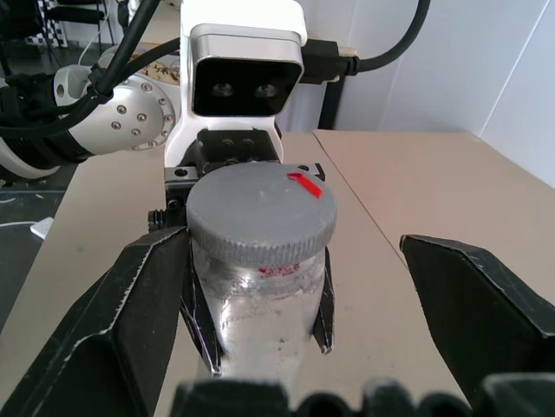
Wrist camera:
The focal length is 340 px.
Operator: What's the depth to the jar seen at [252, 300]? Answer in centimetres.
Robot: It's 10.1 cm away.
Operator: Need depth of the surface at [551, 313] from the camera. Answer in centimetres.
Robot: Depth: 6.1 cm.
Operator: Guess how far the surface at [268, 209] is from the lens. Answer in centimetres.
Robot: Estimated at 10.0 cm.
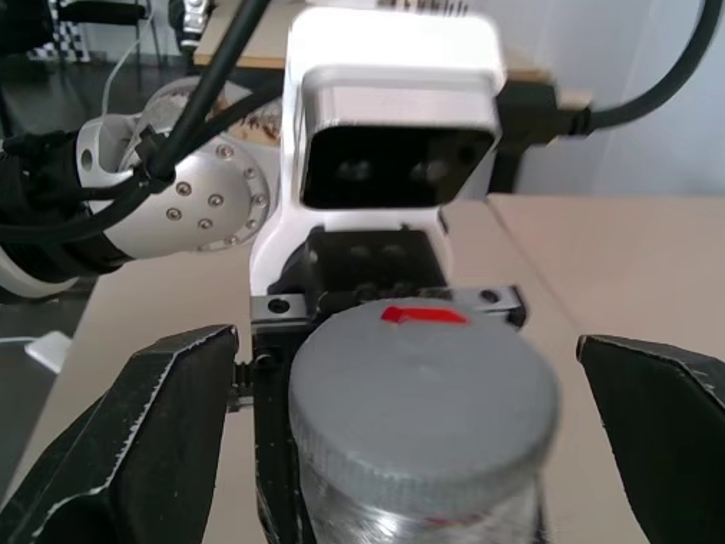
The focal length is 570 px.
Operator: What's the depth to the lid seen at [420, 397]? Answer in centimetres.
Robot: It's 9.6 cm away.
Operator: Need depth of the surface at [159, 420] from the camera. Answer in centimetres.
Robot: Depth: 6.8 cm.
Operator: Guess how far the surface at [152, 201] is from the lens. Answer in centimetres.
Robot: Estimated at 22.8 cm.
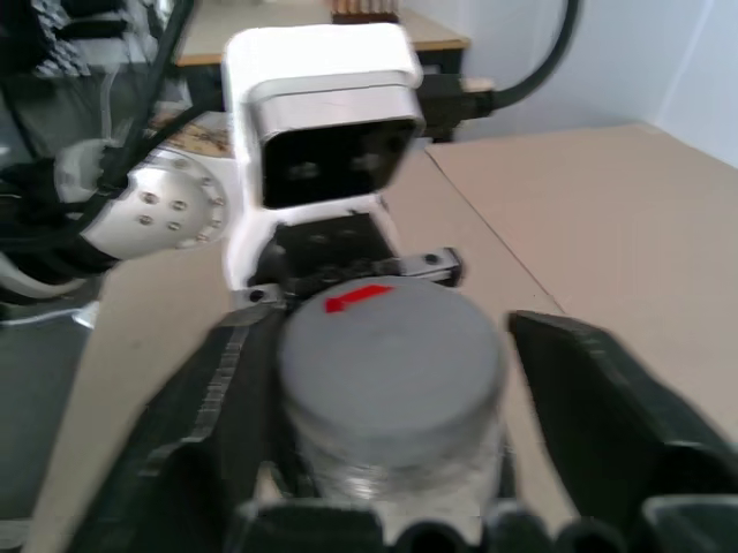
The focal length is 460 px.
Operator: What's the depth to the round grey lid seen at [389, 355]? Answer in centimetres.
Robot: It's 9.1 cm away.
Operator: Need depth of the surface at [85, 394] from the camera. Answer in centimetres.
Robot: Depth: 33.5 cm.
Operator: Guess how far the surface at [389, 65] is from the lens. Answer in centimetres.
Robot: Estimated at 11.4 cm.
